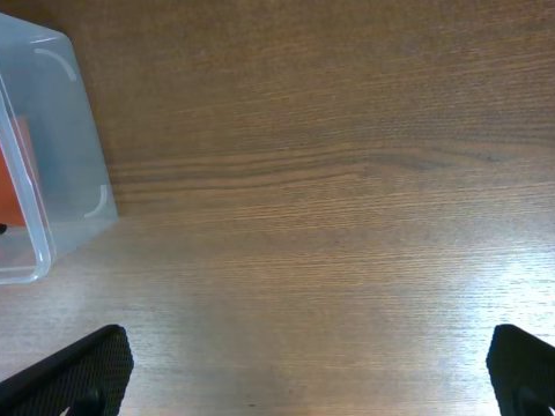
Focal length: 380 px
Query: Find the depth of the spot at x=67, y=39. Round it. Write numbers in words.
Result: Thirty-one centimetres.
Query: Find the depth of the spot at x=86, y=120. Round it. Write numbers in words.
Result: Thirty-two centimetres.
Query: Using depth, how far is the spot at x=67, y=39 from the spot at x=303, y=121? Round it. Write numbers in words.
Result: Twenty centimetres.
